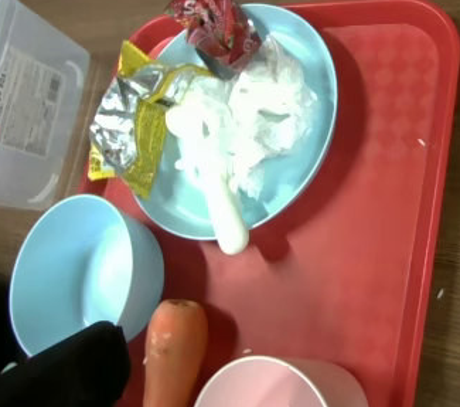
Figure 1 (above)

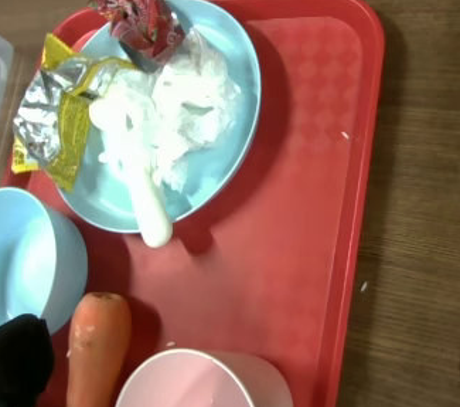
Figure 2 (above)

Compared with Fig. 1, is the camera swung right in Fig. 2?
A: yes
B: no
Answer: A
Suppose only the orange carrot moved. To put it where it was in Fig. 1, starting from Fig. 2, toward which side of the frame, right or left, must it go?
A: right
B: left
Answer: A
